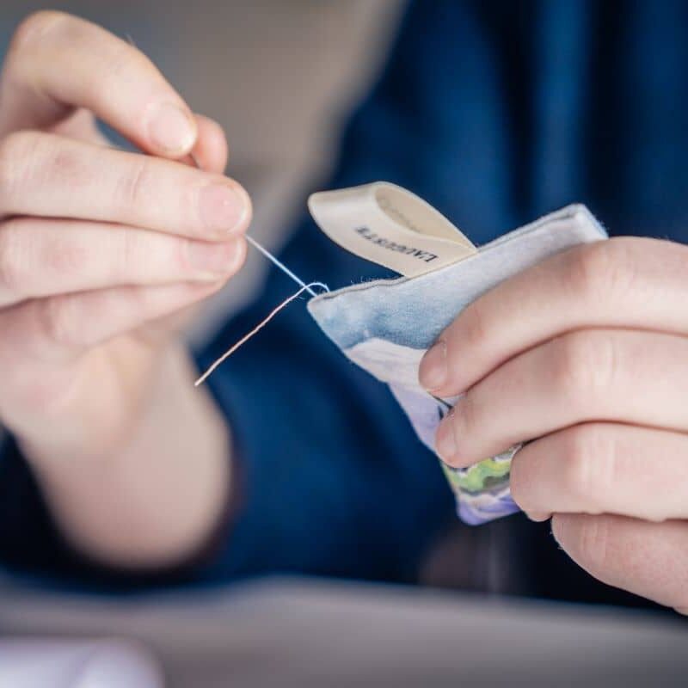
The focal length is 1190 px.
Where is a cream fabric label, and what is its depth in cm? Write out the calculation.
Position in the image: (390, 228)
Opposite edges: (308, 200), (475, 252)
Apparent size = √((475 - 308)² + (252 - 200)²) = 175 px
Actual size ≈ 3.5 cm
Depth = focal length · actual size / apparent size = 1190 · 3.5 / 175 = 23.8 cm
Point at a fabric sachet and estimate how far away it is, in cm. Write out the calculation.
Position in the image: (426, 304)
Opposite edges: (403, 190), (470, 523)
Apparent size = √((470 - 403)² + (523 - 190)²) = 340 px
Actual size ≈ 6.9 cm
Depth = focal length · actual size / apparent size = 1190 · 6.9 / 340 = 24.1 cm
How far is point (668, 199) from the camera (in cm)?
35.8
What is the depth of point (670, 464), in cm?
22.9
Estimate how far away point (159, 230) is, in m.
0.264
